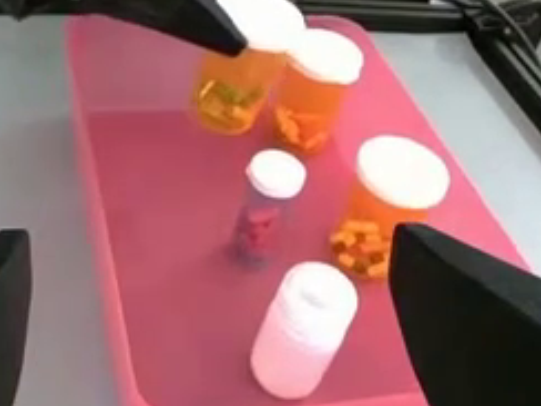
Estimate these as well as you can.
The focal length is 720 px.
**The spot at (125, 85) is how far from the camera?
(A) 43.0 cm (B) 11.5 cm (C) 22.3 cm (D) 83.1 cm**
A

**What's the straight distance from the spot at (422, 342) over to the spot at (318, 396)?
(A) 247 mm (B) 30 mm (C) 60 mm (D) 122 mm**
A

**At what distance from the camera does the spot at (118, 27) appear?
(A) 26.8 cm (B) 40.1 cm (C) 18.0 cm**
B

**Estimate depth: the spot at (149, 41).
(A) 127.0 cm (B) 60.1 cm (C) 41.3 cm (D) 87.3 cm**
C

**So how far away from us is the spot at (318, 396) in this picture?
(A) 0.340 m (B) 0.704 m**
A

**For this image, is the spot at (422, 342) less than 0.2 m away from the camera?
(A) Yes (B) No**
A

